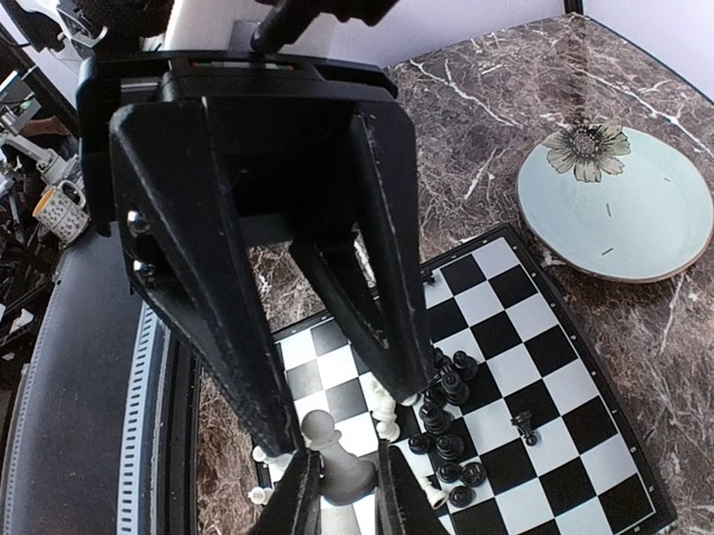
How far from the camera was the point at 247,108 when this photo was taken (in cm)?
8.5

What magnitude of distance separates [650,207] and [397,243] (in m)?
0.330

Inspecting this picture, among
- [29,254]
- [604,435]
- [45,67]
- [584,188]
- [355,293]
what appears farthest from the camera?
[29,254]

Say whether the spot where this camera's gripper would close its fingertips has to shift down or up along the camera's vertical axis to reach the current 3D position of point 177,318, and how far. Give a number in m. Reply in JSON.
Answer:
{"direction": "up", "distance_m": 0.039}

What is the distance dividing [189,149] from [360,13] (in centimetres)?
4.9

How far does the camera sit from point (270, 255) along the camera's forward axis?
1.461 ft

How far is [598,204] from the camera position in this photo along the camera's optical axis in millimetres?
302

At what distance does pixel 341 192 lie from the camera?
110mm

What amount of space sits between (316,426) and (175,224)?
0.059 m

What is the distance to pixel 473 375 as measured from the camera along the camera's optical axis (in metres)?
0.259

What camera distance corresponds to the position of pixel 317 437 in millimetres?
90

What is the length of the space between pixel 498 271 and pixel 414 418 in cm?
13.7

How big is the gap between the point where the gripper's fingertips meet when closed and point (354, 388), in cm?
20.6

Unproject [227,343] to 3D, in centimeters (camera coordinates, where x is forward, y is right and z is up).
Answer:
(7.0, -2.3, -1.4)

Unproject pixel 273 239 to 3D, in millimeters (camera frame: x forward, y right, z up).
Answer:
(140, -27, 11)

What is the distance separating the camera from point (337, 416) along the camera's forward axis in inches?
11.27

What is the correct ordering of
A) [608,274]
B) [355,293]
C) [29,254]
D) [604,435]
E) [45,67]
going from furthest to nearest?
[29,254] → [45,67] → [608,274] → [604,435] → [355,293]

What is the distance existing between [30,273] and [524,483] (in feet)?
12.334

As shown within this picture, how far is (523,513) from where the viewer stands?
0.639 feet

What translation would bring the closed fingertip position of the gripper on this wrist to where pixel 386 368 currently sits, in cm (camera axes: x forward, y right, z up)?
(0.4, 1.0, 2.6)

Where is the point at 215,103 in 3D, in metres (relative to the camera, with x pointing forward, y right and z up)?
(0.079, -0.030, 0.038)

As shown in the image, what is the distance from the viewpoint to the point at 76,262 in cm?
68.2

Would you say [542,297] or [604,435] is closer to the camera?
[604,435]

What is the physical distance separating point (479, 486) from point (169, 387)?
33.9 cm

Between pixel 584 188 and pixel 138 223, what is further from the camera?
pixel 584 188

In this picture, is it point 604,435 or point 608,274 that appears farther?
point 608,274

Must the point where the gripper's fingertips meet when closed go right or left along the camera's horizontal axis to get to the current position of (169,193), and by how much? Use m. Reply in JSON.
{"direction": "left", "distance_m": 0.034}
